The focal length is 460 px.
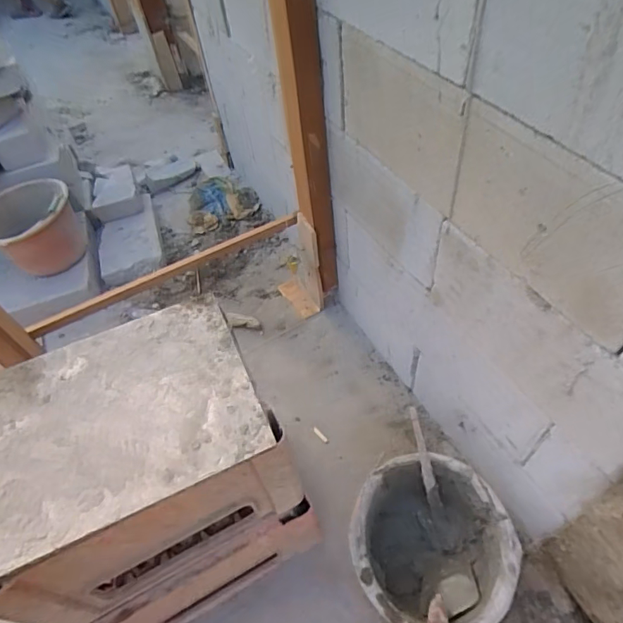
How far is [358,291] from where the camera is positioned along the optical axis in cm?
123.5

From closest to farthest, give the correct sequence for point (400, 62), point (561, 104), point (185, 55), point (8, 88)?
point (561, 104), point (400, 62), point (8, 88), point (185, 55)

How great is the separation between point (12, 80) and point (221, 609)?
1582 millimetres

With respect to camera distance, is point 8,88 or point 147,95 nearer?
point 8,88

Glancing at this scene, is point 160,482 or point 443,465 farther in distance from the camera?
point 443,465

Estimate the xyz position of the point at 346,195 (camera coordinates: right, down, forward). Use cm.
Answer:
(8.1, -26.7, 102.7)

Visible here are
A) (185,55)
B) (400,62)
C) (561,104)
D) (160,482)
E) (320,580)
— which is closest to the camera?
(561,104)

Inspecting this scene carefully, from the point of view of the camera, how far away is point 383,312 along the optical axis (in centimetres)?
115.6

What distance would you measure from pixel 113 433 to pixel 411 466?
0.561 meters

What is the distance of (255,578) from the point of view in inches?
37.50

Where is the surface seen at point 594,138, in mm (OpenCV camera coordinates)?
(274, -168, 428)

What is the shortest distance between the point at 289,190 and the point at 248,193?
9.93 inches

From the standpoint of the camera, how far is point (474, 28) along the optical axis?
489 millimetres

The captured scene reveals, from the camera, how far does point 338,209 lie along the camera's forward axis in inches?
43.26

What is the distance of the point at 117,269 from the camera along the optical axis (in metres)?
1.533

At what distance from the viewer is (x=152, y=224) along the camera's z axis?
1663 millimetres

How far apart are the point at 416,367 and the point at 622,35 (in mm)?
833

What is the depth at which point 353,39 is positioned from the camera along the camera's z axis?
27.72 inches

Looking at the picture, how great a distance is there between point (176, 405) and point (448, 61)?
56.9cm

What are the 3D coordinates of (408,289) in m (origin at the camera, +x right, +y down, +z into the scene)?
(0.204, -0.046, 0.941)

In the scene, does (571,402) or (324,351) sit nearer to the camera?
(571,402)

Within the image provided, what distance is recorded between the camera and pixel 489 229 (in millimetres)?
631

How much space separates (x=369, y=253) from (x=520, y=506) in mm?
620
